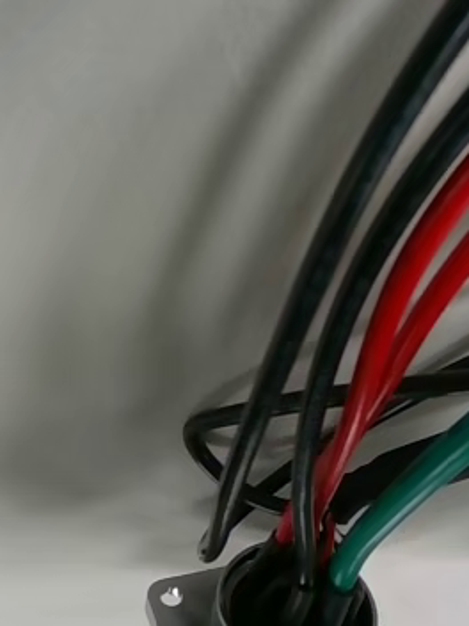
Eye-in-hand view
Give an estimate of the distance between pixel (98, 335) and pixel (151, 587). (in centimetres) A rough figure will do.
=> 5 centimetres.
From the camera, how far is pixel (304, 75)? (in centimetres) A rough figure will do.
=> 5 centimetres.
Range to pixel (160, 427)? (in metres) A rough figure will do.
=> 0.08 metres.
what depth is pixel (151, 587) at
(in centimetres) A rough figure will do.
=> 10 centimetres.
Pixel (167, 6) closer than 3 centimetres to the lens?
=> No.
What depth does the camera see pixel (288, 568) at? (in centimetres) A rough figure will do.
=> 8 centimetres.
